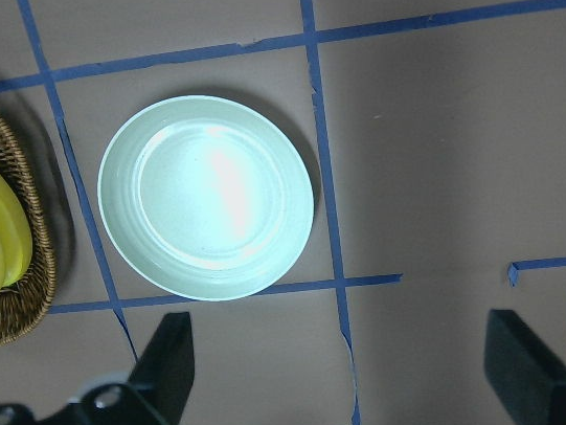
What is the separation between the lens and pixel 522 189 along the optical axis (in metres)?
0.44

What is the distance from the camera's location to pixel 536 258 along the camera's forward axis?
464 mm

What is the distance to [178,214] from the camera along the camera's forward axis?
0.47 metres

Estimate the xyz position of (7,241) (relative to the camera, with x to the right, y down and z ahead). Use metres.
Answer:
(-0.249, 0.026, 0.453)

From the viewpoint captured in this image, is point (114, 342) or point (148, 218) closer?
point (148, 218)

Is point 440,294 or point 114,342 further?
point 114,342

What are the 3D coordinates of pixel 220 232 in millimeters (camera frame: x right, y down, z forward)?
(-60, 19, 474)

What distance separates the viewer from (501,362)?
0.13m

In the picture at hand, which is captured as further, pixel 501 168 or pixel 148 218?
pixel 148 218

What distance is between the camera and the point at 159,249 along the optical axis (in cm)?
48.1

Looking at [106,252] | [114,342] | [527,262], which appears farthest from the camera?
[114,342]

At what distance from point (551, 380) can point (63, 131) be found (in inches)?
17.86

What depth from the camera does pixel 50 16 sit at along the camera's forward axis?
42.2 cm

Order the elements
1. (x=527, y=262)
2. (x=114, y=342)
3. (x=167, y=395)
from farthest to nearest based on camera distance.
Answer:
(x=114, y=342) > (x=527, y=262) > (x=167, y=395)

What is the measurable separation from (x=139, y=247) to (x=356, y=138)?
0.753 feet

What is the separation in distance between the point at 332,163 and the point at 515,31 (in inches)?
7.38

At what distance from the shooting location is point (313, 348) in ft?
1.72

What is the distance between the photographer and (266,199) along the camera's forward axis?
1.497 ft

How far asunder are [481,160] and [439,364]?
226 millimetres

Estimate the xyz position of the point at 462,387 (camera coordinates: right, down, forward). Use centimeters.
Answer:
(19.5, 19.0, 52.7)

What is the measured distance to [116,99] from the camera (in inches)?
17.47

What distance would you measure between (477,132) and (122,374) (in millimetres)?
450

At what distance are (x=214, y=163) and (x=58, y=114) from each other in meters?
0.15
